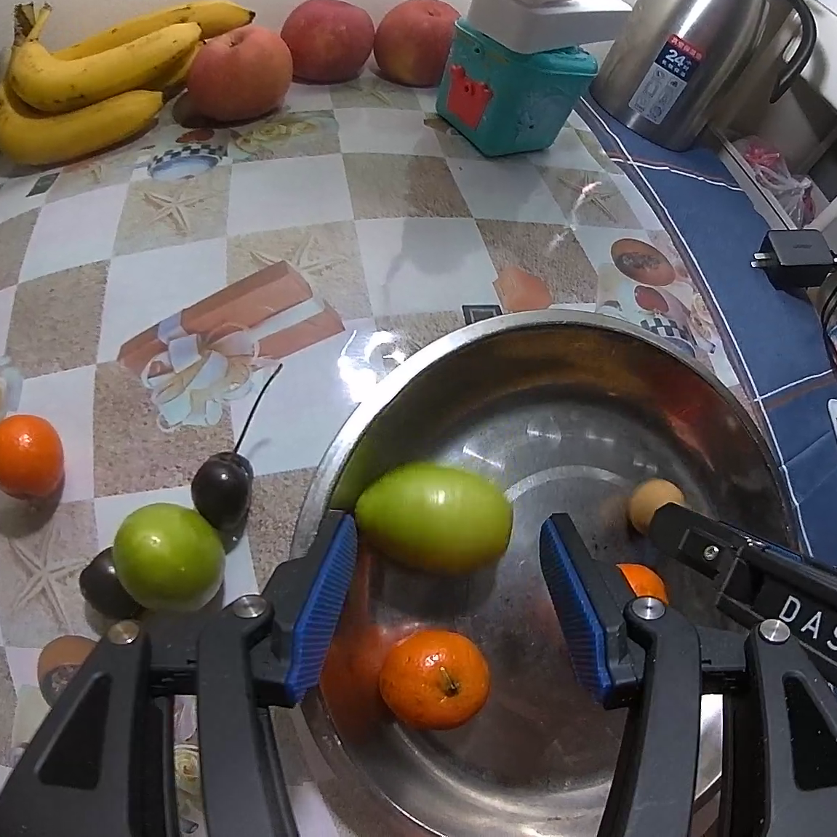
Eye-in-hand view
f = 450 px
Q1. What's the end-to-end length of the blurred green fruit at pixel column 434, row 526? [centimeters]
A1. Estimated 5 cm.

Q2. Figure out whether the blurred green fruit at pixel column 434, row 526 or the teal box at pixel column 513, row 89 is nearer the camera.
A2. That's the blurred green fruit.

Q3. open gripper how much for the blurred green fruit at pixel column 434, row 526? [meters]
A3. I'd put it at 0.04 m.

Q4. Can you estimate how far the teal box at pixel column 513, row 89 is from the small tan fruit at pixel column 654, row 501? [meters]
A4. 0.24 m

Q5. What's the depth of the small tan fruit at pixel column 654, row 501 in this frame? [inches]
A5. I'd estimate 7 in.

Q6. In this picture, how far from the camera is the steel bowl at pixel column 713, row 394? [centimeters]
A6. Around 19 cm.

